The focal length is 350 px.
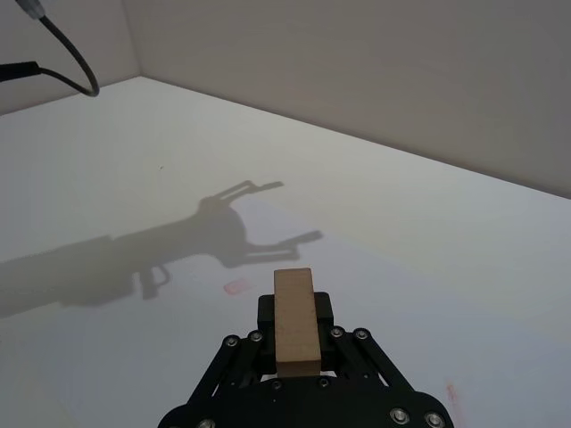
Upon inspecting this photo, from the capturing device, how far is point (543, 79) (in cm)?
30.5

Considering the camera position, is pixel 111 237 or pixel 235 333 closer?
pixel 235 333

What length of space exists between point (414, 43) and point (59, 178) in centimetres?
40.6

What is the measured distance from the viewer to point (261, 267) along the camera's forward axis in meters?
0.272

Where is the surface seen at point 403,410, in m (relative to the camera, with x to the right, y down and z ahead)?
(0.034, 0.055, 0.098)

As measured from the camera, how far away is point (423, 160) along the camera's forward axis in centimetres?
40.1

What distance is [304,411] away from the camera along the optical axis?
98 mm

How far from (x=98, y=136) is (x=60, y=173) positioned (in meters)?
0.094

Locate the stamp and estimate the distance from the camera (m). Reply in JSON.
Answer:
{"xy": [294, 311], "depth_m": 0.149}

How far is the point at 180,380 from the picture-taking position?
0.663 ft

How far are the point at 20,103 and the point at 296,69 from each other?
1.472ft

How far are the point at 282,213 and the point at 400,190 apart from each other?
12.4 centimetres

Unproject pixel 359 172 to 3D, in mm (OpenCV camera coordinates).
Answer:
(82, -46, 383)

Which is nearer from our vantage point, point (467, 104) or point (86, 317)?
point (86, 317)

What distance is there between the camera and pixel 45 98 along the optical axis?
22.80 inches

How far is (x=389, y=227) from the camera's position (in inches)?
12.20

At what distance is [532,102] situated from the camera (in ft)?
1.049

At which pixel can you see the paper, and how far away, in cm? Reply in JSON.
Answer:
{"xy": [375, 259], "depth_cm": 27.8}

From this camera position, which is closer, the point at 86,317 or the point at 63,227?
the point at 86,317
